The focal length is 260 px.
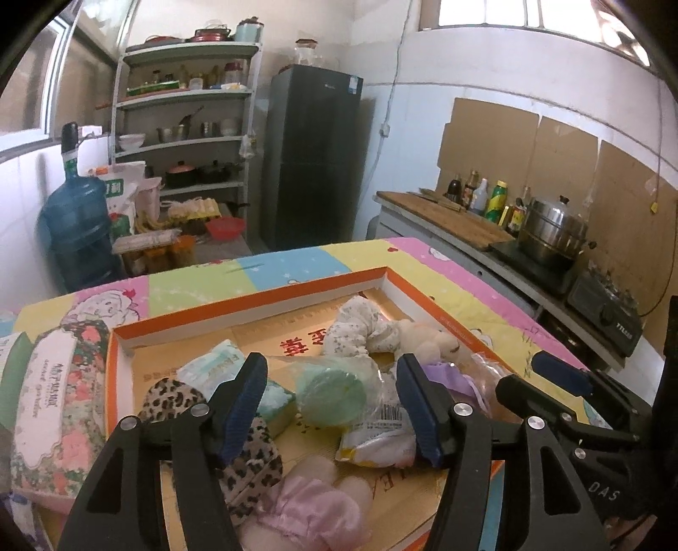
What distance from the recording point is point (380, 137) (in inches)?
68.44

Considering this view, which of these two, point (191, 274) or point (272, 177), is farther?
point (272, 177)

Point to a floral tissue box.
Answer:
[54,402]

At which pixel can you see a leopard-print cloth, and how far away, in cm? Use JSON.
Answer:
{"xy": [169, 398], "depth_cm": 11.5}

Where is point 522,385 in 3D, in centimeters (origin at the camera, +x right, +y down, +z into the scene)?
(10.4, 5.3, 11.1)

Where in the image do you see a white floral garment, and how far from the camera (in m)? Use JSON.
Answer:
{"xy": [360, 328], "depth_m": 0.214}

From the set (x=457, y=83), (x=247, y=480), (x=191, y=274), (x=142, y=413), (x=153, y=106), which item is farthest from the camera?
(x=153, y=106)

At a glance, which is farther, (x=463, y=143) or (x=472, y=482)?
(x=463, y=143)

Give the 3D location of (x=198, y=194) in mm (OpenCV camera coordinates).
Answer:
(-994, -703, 1645)

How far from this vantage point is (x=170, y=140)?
1.334 meters

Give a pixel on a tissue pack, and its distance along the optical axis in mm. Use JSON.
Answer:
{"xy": [215, 368], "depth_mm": 158}

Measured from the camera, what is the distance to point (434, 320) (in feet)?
0.845

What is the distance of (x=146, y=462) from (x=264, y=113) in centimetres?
228.6

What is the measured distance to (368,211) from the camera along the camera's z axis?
2061mm

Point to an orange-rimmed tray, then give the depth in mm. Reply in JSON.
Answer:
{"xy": [263, 297], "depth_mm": 235}

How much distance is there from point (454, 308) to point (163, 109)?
2195 millimetres

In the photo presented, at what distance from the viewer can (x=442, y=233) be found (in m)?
0.870

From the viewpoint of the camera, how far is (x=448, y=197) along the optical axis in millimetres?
1260

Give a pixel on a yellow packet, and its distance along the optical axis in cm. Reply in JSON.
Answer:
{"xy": [376, 441], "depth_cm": 13.0}

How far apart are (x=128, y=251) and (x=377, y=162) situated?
1773mm

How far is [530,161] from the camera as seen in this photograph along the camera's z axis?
34.79 inches

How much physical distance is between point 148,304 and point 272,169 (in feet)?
5.746

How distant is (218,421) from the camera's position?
6.9 cm
